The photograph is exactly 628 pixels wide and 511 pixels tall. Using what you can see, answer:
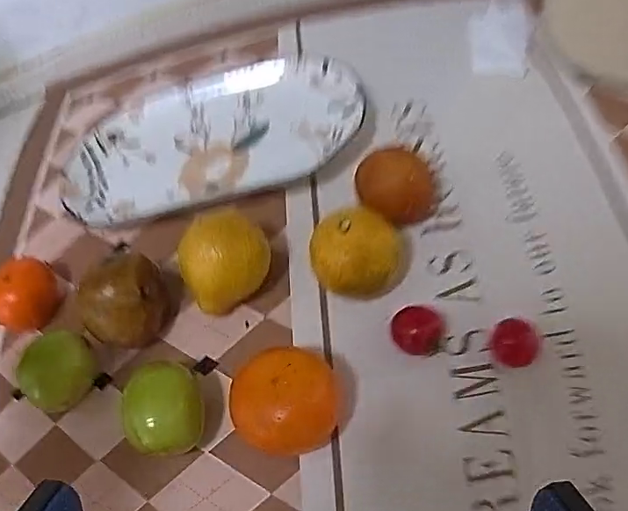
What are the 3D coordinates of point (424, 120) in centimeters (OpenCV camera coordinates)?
(9.0, -11.2, 42.9)

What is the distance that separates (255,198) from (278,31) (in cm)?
24.0

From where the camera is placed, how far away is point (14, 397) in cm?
37.1

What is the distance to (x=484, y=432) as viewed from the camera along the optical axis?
284mm

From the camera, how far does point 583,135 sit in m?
0.388

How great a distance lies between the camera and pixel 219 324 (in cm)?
36.4

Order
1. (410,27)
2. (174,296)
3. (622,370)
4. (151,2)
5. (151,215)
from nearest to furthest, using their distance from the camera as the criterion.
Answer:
(622,370) → (174,296) → (151,215) → (410,27) → (151,2)

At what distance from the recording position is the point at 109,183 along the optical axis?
464 millimetres

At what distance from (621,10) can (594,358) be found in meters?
0.275

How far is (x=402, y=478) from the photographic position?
0.281 m

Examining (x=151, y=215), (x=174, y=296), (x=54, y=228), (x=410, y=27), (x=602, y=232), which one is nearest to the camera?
(x=602, y=232)

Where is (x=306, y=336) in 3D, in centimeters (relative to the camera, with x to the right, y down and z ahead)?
(-0.5, 5.1, 34.4)

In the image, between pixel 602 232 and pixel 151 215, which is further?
pixel 151 215

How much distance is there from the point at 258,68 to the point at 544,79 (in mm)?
271

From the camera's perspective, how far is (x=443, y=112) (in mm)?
430

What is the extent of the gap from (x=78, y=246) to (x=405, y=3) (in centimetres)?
41.0

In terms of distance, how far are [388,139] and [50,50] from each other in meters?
0.442

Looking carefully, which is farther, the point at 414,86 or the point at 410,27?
the point at 410,27

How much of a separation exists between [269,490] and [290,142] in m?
0.269

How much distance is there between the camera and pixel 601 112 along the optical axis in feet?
1.306

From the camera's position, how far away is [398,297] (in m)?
0.345

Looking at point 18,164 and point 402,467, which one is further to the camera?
point 18,164

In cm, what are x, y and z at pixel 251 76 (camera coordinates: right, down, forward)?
(-5.5, -16.4, 47.3)
